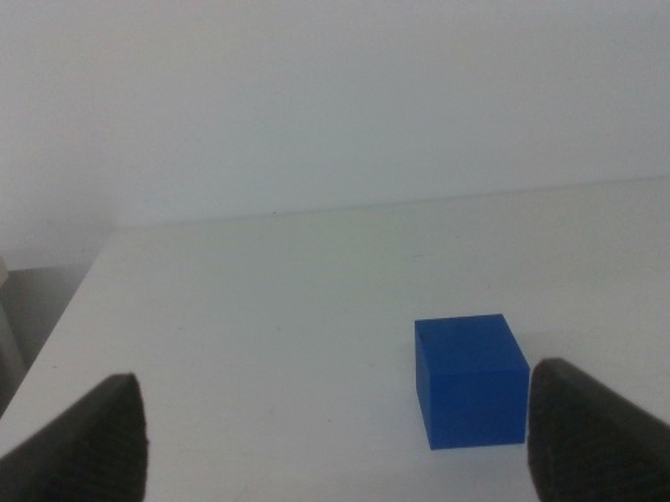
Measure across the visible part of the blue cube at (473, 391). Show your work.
True size ≈ 7.0 cm
Edge pixels: (468, 317), (477, 445)
Size in the image = √((477 - 468)² + (445 - 317)²) = 128 px
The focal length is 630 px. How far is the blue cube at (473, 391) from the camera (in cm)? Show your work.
Distance from the camera = focal length · true size / size in the image = 630 · 7.0 / 128 = 34.5 cm
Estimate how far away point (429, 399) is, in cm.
33.7
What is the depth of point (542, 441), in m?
0.112
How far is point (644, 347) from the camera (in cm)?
40.9
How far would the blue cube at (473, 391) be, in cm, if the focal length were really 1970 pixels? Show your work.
Distance from the camera = focal length · true size / size in the image = 1970 · 7.0 / 128 = 107.7 cm
